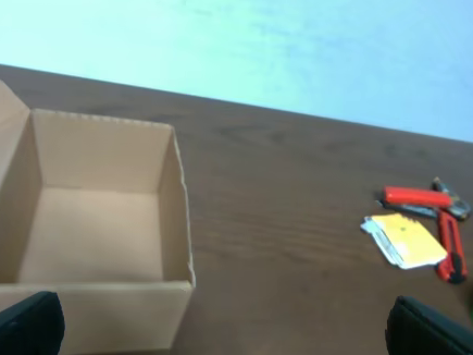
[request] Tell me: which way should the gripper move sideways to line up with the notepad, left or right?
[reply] right
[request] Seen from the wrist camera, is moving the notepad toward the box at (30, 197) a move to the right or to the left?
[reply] left
